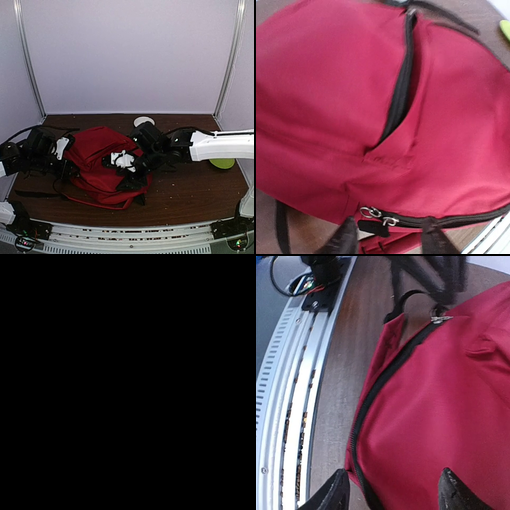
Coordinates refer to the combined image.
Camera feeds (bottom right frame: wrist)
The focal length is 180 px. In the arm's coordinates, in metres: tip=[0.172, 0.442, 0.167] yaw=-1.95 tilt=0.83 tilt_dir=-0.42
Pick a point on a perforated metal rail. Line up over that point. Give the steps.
Perforated metal rail: pixel (276, 414)
Going straight down, the gripper lands at: (391, 473)
Gap right in the picture ≈ -0.178 m
Gap up in the picture ≈ 0.066 m
Picture right, in the arm's axes = (cos(yaw), sin(yaw)) = (cos(-1.95), sin(-1.95)) = (-0.370, -0.929)
Picture up, in the arm's axes = (-sin(yaw), cos(yaw)) = (0.929, -0.370)
Move = gap right × picture right + gap up × picture up = -0.178 × (-0.370, -0.929) + 0.066 × (0.929, -0.370) = (0.127, 0.141) m
Target = tip + move = (0.172, 0.442) + (0.127, 0.141) = (0.299, 0.583) m
Length of the move = √(0.127² + 0.141²) = 0.190 m
Already lined up (within 0.02 m)? 0.190 ≥ 0.02, so no
